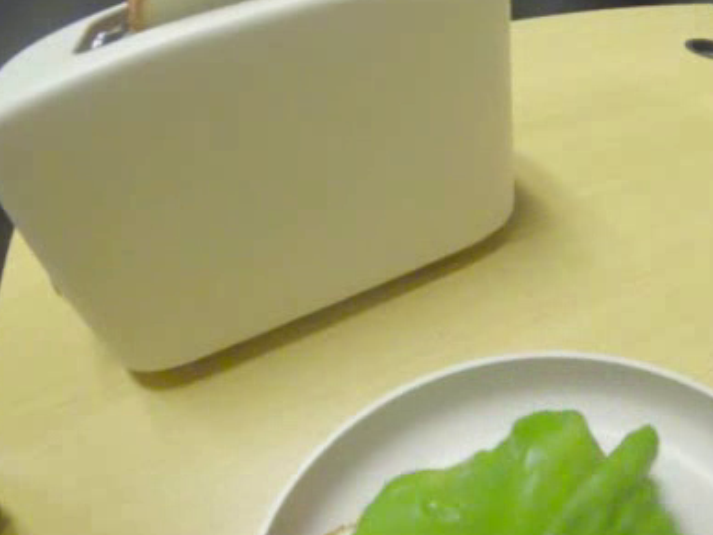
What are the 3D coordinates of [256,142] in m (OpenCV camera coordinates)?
(-0.037, -0.050, 0.206)

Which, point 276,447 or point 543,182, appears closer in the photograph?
point 276,447

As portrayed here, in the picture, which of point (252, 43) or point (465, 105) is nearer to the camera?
point (252, 43)

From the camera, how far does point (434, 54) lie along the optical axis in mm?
206

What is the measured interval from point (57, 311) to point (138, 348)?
0.436 feet

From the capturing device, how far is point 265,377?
267mm

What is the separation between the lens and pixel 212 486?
0.756ft

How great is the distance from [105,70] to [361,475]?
17.4 cm

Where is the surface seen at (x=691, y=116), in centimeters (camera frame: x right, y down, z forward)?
(22.5, -13.3, 37.0)

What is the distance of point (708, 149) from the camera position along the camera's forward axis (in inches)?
13.21

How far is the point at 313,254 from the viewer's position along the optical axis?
252mm

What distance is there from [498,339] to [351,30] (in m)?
0.16

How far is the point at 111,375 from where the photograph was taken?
292 millimetres

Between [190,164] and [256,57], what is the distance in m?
0.05

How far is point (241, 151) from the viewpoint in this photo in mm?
206

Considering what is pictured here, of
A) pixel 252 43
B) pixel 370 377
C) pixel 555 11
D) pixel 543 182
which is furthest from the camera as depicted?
pixel 555 11

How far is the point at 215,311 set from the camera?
0.26 m

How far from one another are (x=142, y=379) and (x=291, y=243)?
11.4 cm

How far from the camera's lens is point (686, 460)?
0.570 ft

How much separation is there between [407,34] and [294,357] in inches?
6.42

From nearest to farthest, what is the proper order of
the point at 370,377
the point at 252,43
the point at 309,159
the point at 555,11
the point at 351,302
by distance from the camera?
the point at 252,43 → the point at 309,159 → the point at 370,377 → the point at 351,302 → the point at 555,11

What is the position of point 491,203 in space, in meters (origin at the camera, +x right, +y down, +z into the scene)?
(0.061, -0.035, 0.274)
